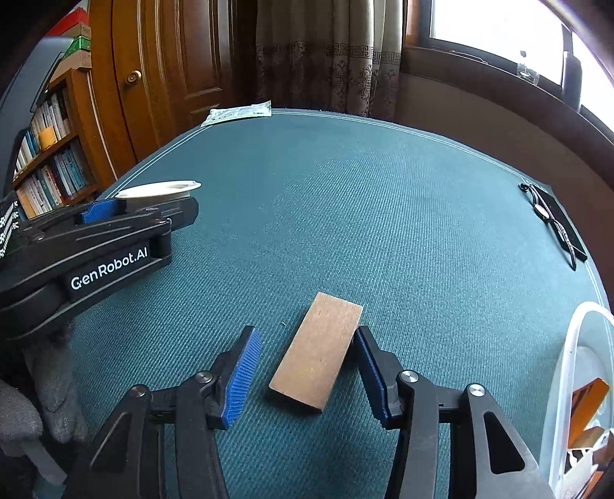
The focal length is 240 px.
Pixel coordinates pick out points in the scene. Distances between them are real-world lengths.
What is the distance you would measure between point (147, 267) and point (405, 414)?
4.17 inches

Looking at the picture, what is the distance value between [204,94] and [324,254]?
43.32 inches

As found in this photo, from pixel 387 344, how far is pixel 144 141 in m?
1.176

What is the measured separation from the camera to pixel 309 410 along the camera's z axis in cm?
10.2

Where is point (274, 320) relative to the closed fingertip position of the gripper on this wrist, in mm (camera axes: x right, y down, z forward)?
(-21, -8, 4)

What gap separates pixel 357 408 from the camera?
0.335 feet

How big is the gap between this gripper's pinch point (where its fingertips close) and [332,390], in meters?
0.034

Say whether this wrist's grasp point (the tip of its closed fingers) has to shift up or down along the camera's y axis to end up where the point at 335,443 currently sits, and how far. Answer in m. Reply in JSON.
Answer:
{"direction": "down", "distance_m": 0.046}

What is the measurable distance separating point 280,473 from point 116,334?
0.449 feet

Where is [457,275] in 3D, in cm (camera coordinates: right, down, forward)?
(11.2, 0.4, 15.2)

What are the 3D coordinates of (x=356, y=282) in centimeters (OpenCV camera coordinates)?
(3.1, 0.8, 15.0)

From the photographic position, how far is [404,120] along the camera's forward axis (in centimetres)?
65.5

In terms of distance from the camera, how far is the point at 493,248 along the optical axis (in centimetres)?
17.0

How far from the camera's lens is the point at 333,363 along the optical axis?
0.105 m

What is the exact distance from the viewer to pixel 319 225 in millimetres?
183

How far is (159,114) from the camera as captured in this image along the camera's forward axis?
71.3cm

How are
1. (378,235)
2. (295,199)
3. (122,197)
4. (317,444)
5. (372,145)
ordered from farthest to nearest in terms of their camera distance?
(372,145), (295,199), (378,235), (122,197), (317,444)

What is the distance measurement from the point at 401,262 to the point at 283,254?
0.276 feet

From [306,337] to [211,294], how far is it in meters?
0.071

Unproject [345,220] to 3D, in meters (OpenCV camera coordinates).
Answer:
(0.030, -0.040, 0.187)

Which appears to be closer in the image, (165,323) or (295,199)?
(165,323)

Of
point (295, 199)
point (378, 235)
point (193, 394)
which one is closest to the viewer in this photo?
point (193, 394)

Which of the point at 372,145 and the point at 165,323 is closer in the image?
the point at 165,323

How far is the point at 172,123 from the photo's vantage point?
78.0cm

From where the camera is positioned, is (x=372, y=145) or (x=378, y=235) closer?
(x=378, y=235)

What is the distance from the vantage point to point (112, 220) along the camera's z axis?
75mm

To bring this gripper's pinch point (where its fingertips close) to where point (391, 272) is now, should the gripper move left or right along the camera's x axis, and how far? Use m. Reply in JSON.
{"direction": "right", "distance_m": 0.055}
